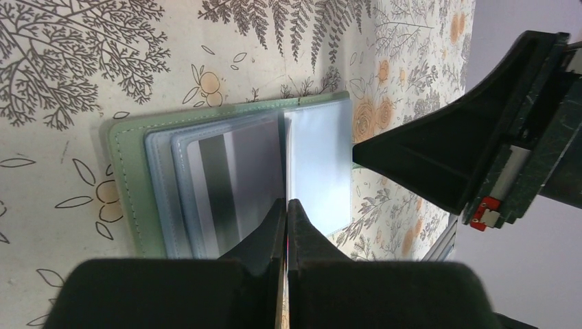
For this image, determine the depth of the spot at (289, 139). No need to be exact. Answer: That's 7 inches.
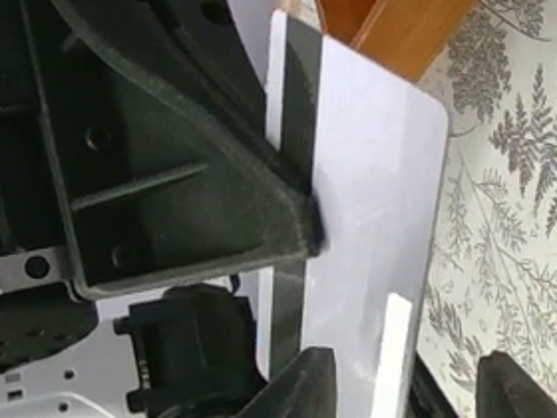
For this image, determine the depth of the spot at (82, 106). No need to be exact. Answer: That's 9 inches.
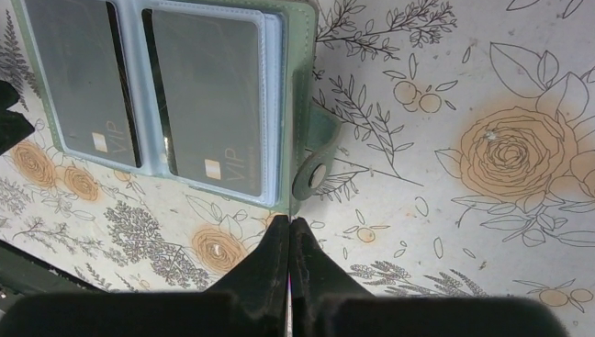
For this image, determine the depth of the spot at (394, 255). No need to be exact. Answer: That's 8 inches.
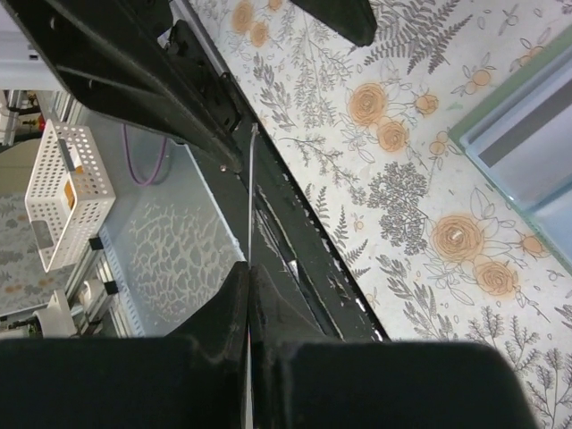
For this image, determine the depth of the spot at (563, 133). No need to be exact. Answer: That's 11 inches.
